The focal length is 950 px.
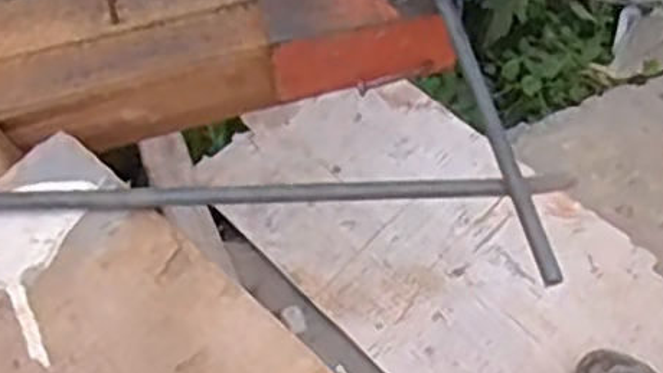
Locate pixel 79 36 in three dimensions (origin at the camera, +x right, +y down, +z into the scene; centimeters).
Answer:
(-11.5, -6.9, 44.2)

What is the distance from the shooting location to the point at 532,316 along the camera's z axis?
4.454 ft

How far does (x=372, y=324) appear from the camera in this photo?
1381 millimetres

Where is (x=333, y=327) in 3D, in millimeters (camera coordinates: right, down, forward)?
(4, 203, 1383)

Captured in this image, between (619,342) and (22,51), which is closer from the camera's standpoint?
(22,51)

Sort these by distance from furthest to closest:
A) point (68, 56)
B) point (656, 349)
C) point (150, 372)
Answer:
point (656, 349)
point (68, 56)
point (150, 372)

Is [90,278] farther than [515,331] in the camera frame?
No

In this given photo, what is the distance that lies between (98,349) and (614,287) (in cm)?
111.5

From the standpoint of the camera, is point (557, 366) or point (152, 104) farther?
point (557, 366)

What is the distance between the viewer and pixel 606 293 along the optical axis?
1360 millimetres

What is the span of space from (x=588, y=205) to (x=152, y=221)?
3.745 feet

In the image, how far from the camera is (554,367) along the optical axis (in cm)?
133.2

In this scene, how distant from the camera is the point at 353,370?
1.34 metres

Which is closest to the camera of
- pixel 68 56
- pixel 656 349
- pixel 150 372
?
pixel 150 372

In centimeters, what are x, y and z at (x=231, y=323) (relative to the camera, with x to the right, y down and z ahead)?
(-3.8, 5.2, 36.7)

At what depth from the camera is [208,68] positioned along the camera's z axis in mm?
441

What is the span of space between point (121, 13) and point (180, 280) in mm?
140

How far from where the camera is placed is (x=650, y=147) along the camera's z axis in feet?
4.78

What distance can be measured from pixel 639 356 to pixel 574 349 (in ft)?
0.30

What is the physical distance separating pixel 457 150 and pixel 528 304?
28.9 centimetres

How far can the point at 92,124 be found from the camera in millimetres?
448

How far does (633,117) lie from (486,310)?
0.41 metres

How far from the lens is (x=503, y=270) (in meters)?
1.39
